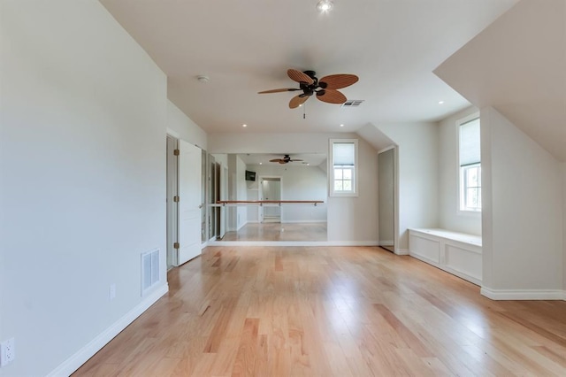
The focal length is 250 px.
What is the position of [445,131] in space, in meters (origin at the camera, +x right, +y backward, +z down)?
(3.18, -4.98, -1.12)

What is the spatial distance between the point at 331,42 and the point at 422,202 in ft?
13.1

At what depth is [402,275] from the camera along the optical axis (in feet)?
12.6

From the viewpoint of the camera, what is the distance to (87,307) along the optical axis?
1847 millimetres

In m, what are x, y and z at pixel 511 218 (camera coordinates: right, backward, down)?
(2.65, -2.95, 0.34)

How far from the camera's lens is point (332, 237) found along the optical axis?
19.7ft

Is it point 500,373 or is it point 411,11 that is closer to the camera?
point 500,373

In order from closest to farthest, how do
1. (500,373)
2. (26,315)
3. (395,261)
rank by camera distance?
(26,315)
(500,373)
(395,261)

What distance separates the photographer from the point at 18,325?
135cm

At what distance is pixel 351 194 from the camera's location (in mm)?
6039

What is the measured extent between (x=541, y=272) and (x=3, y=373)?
470cm

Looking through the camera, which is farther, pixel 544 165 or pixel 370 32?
pixel 544 165

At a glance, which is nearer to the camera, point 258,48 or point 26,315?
point 26,315

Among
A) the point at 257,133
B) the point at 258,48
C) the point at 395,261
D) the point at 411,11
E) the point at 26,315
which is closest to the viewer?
the point at 26,315

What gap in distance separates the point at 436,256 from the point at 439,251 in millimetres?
143

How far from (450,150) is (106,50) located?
540 centimetres

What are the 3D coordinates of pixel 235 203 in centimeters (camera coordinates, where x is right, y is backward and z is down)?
(-122, -654, 38)

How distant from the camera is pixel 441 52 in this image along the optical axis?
2.70 metres

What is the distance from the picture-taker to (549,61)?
215 cm

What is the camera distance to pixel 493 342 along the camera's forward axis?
6.76 feet

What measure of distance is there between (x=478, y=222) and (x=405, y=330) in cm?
291

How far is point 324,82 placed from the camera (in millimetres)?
2805

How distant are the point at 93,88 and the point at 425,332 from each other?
3.39 metres
